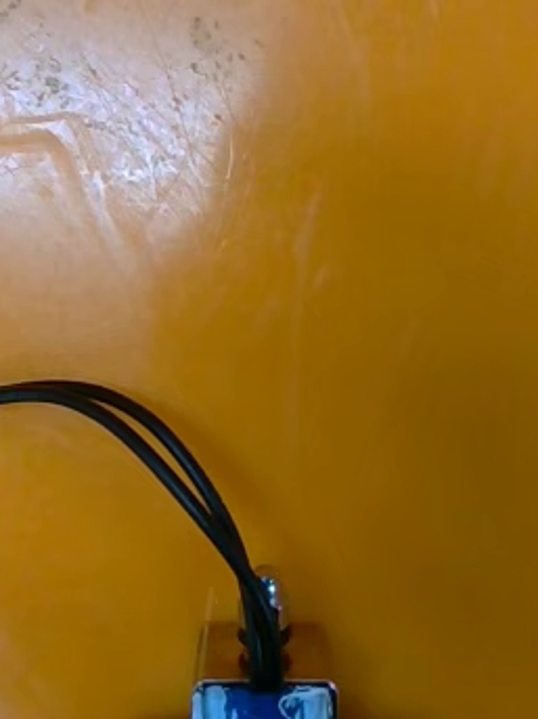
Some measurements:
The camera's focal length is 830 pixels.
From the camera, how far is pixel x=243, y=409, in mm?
98
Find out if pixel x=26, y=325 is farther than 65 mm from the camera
Yes
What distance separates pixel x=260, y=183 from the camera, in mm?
95
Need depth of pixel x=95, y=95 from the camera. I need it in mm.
94
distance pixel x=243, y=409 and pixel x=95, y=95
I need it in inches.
1.6
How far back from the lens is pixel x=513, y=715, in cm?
10.2
